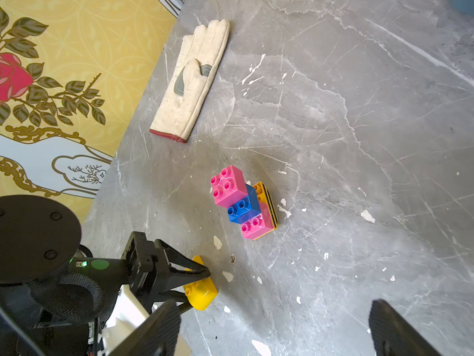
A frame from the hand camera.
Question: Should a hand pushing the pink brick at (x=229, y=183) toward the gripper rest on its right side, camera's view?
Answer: no

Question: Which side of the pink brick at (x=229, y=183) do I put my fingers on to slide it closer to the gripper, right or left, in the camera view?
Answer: left

